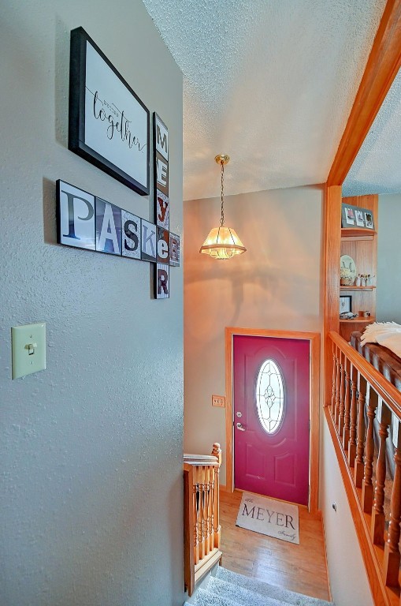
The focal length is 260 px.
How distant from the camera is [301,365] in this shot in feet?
9.34

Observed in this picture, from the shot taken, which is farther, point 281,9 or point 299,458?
point 299,458

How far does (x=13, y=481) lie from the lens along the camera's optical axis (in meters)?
0.55

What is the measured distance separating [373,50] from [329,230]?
1569 mm

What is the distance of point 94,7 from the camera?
0.76m

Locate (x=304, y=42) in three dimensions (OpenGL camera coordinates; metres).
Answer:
(0.48, 1.19, -1.20)

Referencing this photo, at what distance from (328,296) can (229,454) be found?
2147 millimetres

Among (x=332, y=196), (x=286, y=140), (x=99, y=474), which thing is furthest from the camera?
(x=332, y=196)

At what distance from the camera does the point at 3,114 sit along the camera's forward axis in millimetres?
524

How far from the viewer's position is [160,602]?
3.83ft

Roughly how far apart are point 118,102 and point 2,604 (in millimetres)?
1300

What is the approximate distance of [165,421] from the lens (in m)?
1.21

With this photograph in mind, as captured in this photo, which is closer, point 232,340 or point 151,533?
point 151,533

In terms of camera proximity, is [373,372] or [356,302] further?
[356,302]

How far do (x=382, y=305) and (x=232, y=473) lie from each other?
8.86ft

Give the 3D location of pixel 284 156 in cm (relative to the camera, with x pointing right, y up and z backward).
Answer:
(69, 122, -218)

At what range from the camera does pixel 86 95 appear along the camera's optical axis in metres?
0.71

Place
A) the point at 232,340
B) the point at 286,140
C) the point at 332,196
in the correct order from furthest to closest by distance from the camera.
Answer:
the point at 232,340, the point at 332,196, the point at 286,140

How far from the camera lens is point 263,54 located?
1258mm

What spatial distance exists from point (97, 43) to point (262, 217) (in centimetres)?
240

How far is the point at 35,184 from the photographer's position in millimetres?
589

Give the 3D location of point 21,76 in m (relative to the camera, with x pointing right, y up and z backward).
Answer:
(-0.38, 0.48, -0.56)

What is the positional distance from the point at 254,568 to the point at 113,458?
2391 mm
